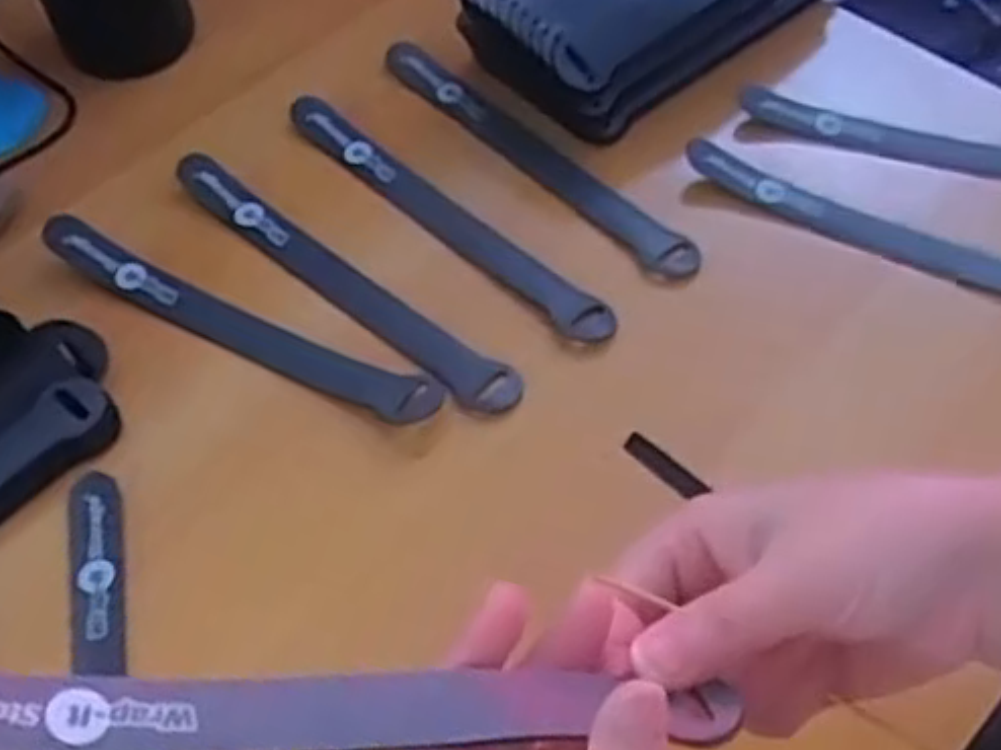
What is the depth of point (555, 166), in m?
0.56
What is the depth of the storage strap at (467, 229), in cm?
53.5
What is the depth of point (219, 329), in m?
0.50
